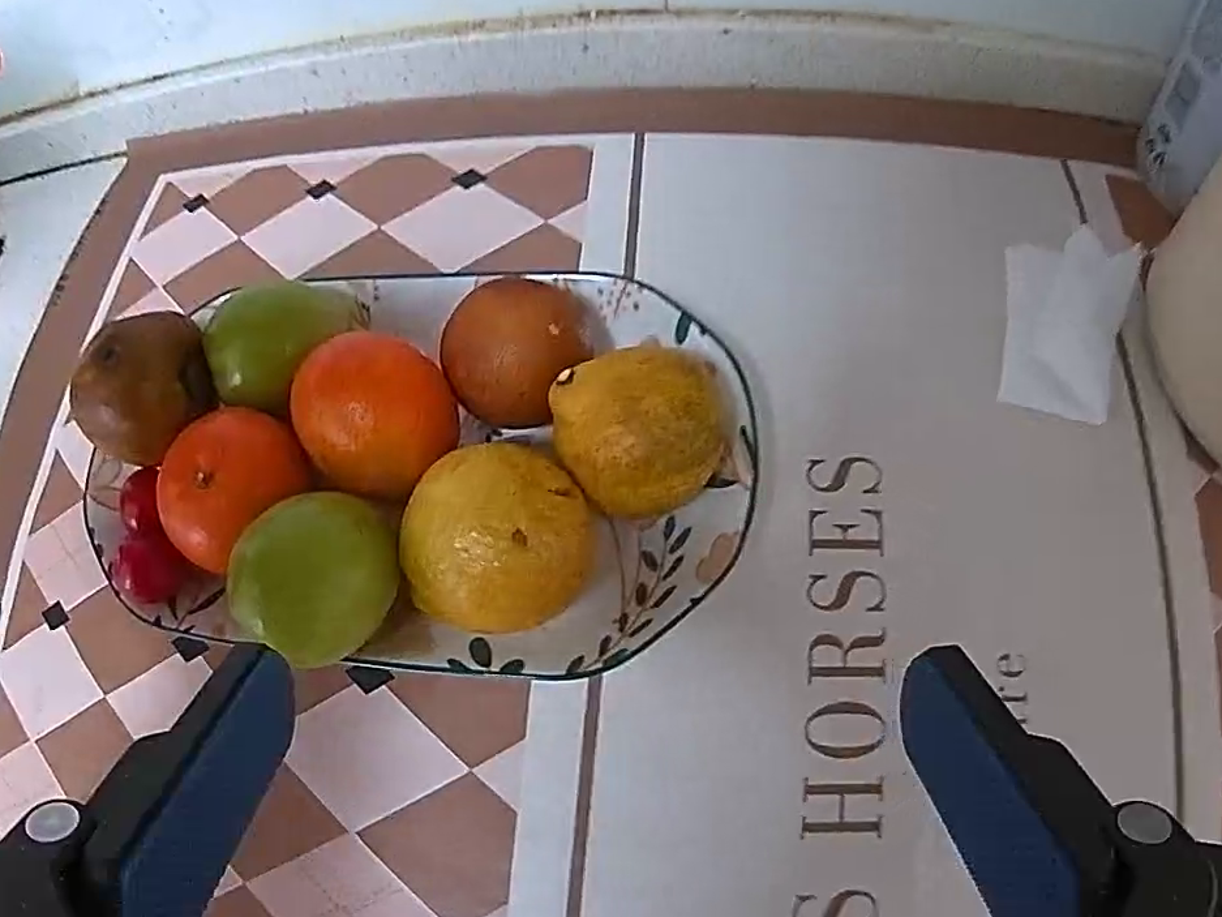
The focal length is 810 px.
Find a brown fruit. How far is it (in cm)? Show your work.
Position in the image: (509, 335)
Edge pixels: (471, 411), (554, 286)
Apparent span = √((554 - 471)² + (411 - 286)²) = 150 px
True span ≈ 5.2 cm
Depth = focal length · true span / apparent span = 810 · 5.2 / 150 = 28.1 cm
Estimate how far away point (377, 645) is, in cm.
26.1
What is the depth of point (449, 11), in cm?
36.9
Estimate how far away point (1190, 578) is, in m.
0.255
